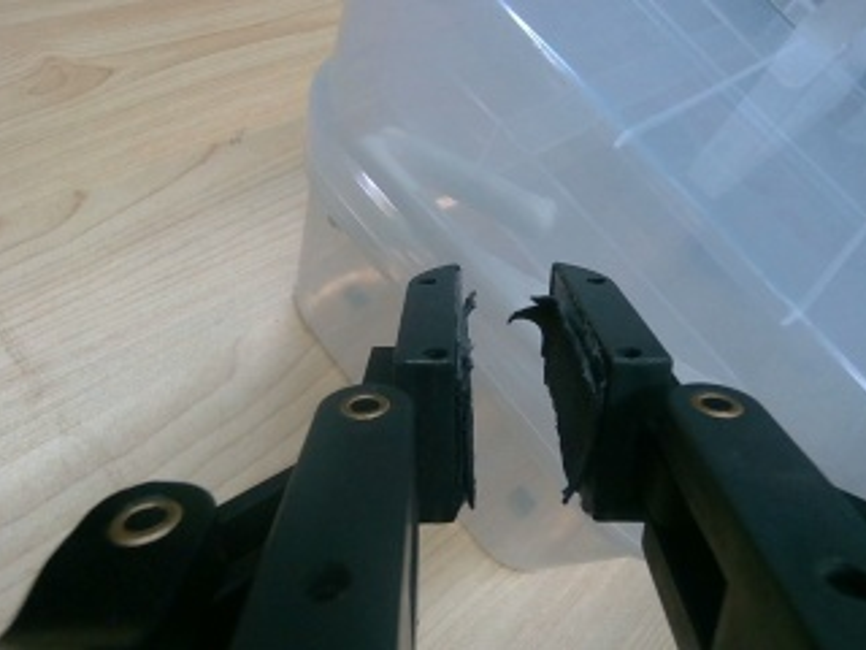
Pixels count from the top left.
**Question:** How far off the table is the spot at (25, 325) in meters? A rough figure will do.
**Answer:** 0.00

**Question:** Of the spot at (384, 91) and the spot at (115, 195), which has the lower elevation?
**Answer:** spot at (115, 195)

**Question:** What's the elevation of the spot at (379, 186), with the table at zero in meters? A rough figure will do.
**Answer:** 0.11

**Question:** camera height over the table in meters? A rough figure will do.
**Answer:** 0.24

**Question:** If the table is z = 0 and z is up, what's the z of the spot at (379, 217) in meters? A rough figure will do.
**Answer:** 0.11

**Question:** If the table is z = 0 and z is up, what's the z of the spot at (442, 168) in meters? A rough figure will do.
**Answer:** 0.12

